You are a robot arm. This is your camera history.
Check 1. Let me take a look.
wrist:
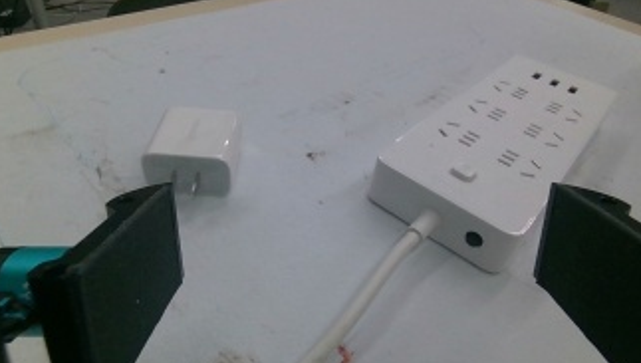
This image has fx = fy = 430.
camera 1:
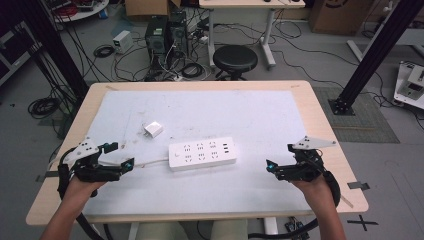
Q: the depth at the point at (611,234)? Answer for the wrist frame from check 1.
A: I'd estimate 3.1 inches.
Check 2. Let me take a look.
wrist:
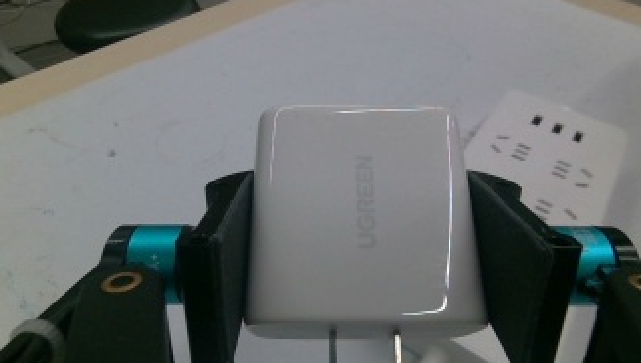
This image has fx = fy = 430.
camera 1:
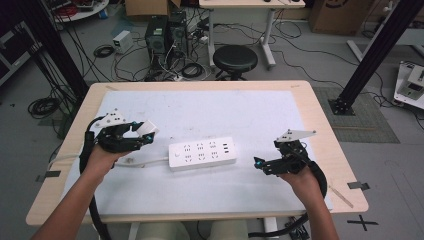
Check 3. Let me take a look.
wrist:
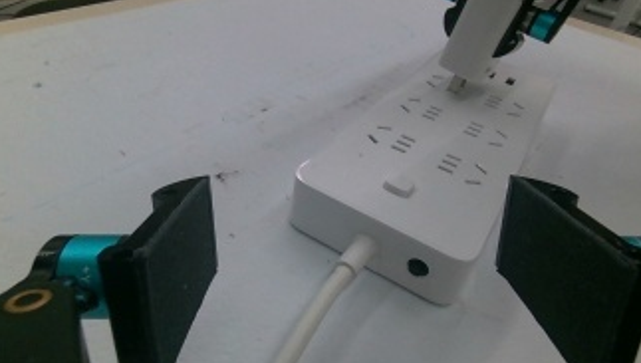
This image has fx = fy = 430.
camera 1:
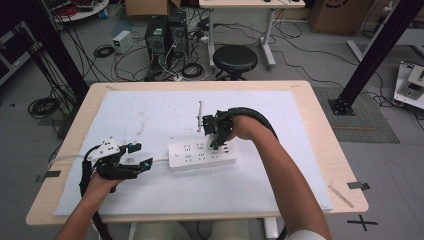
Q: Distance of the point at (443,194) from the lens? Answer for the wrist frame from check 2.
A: 3.7 inches from the camera.
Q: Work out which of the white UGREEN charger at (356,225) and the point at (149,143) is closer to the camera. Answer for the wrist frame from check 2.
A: Looks like the white UGREEN charger at (356,225).
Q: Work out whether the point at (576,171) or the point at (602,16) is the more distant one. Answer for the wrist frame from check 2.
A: My answer is the point at (602,16).
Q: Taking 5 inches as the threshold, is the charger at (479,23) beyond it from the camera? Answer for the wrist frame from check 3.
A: Yes.
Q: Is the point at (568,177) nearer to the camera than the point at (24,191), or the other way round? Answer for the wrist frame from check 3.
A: The point at (24,191) is closest.
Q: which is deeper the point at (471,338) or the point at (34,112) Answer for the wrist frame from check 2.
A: Farther: the point at (34,112)
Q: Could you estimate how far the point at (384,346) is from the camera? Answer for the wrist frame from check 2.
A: Approximately 8.3 inches.
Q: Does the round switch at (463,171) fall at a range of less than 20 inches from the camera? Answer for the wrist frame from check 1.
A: Yes.
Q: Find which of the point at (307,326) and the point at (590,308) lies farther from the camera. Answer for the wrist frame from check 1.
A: It's the point at (307,326).
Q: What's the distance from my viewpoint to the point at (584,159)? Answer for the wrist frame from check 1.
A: Roughly 12.3 inches from the viewpoint.
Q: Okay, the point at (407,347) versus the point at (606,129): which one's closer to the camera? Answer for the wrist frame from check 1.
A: The point at (407,347) is in front.
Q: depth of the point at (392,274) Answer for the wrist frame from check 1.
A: Roughly 8.4 inches from the viewpoint.
